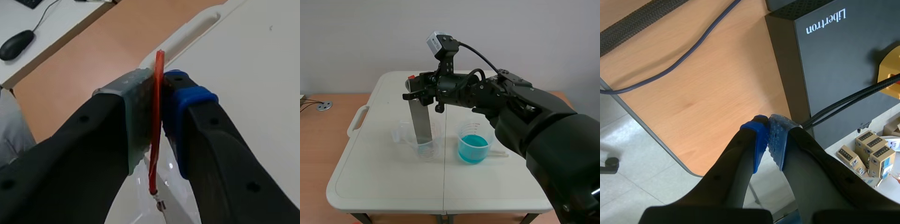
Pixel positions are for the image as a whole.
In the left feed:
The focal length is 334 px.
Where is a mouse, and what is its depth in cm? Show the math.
Location: (17, 45)
Edges: (0, 58), (31, 30)
Size in pixels = sqrt((31 - 0)^2 + (58 - 30)^2) = 42 px
Real size ≈ 10.4 cm
Depth = focal length * real size / size in pixels = 334 * 10.4 / 42 = 82.7 cm
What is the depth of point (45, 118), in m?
0.70
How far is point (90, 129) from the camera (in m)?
0.08
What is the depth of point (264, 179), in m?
0.07
